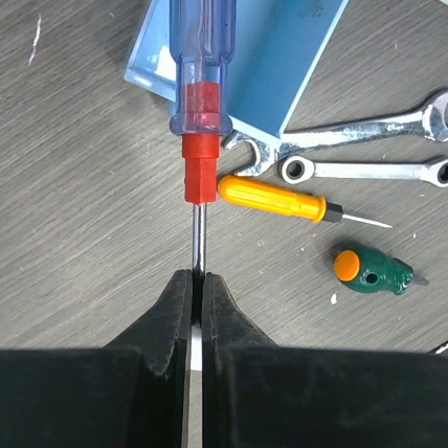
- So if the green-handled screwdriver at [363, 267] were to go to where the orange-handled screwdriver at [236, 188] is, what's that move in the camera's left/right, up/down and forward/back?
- Left 9.0 centimetres, up 5.1 centimetres, back 2.8 centimetres.
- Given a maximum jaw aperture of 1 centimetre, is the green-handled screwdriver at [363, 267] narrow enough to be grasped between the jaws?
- No.
